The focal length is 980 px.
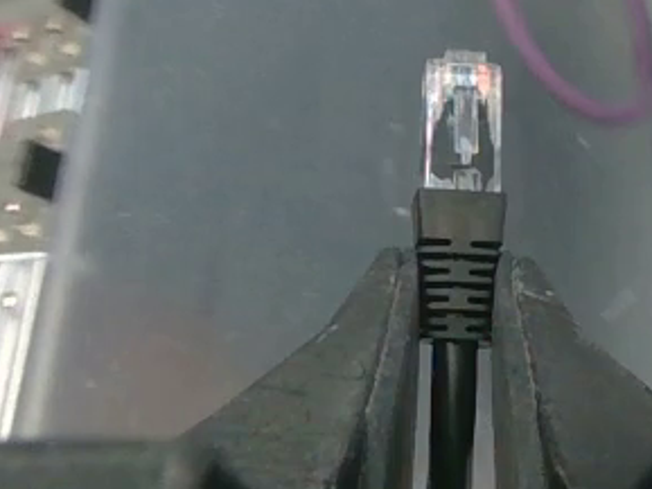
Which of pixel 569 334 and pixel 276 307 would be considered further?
pixel 276 307

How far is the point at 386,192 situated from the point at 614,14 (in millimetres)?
135

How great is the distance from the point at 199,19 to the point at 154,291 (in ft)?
0.538

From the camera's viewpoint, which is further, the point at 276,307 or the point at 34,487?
the point at 276,307

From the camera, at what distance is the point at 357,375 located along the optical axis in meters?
0.095

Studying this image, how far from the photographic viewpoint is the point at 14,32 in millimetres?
661

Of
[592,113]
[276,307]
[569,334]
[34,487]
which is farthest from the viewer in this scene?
[276,307]

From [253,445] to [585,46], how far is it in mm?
384

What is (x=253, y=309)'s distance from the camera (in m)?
0.495

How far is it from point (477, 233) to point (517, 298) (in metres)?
0.025

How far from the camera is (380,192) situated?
18.55 inches

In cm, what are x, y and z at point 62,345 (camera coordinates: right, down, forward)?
(-14.0, 5.3, 56.5)

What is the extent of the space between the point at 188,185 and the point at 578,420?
1.565ft

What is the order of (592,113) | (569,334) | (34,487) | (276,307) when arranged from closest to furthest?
(34,487) < (569,334) < (592,113) < (276,307)

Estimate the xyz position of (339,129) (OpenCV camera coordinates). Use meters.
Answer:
(0.008, -0.058, 0.496)

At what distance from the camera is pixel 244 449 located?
0.077 metres

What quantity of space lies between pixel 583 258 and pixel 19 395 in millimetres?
328

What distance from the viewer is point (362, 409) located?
8.8cm

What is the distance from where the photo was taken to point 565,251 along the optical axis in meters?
0.404

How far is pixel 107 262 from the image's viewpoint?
565 millimetres

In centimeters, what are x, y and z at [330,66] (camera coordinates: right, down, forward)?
(0.4, -9.4, 51.3)

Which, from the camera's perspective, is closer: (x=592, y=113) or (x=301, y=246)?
(x=592, y=113)

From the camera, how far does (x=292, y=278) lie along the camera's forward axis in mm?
486
